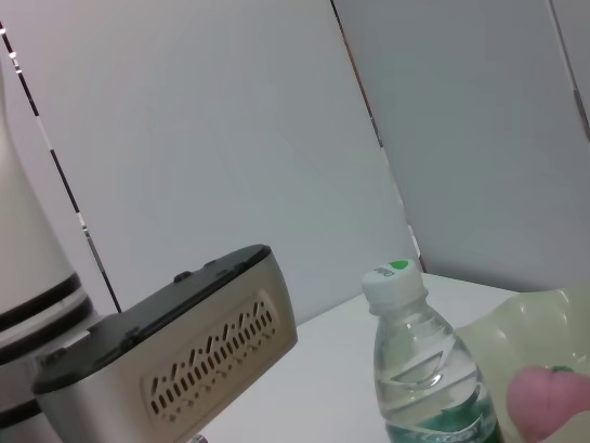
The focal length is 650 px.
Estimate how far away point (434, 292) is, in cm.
83.2
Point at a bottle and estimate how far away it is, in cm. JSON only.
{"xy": [424, 367], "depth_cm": 34.4}
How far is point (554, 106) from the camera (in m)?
0.60
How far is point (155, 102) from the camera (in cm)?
81.7
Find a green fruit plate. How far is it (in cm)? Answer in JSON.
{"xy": [585, 318], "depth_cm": 54.5}
